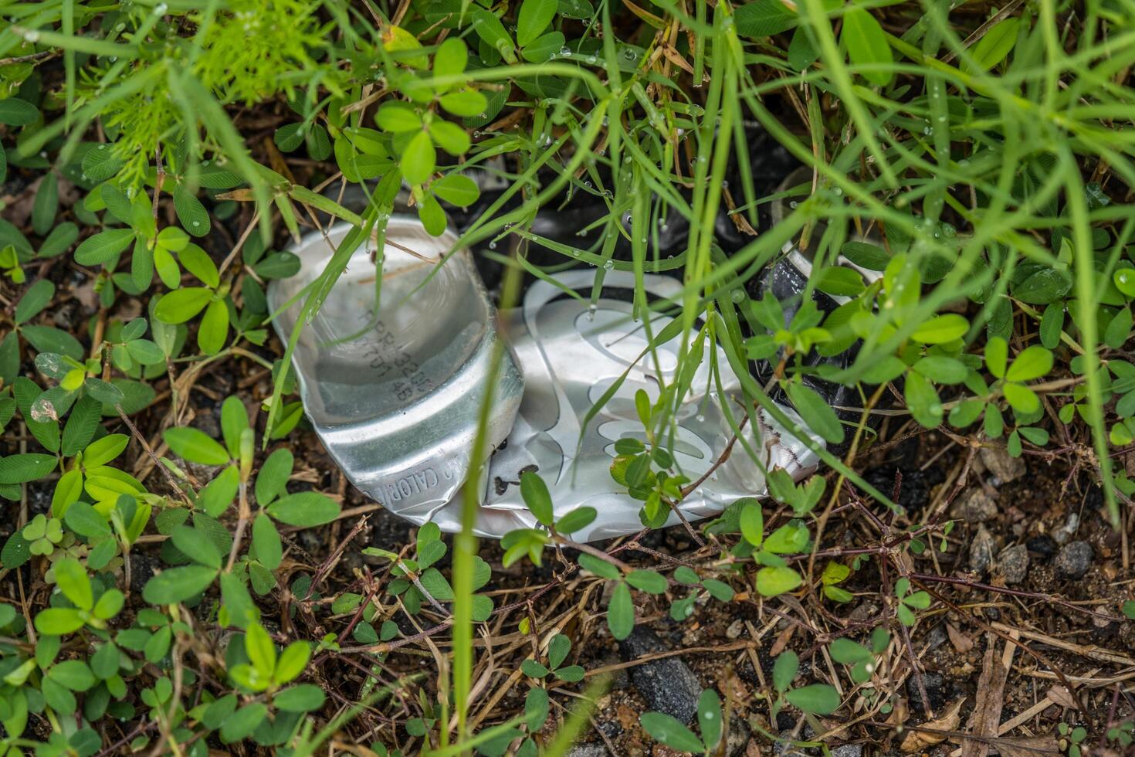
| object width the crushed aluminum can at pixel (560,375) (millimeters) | 56 |
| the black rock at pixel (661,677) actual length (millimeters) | 22 |
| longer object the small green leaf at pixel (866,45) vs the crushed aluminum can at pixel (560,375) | crushed aluminum can |
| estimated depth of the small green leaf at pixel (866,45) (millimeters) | 214 |
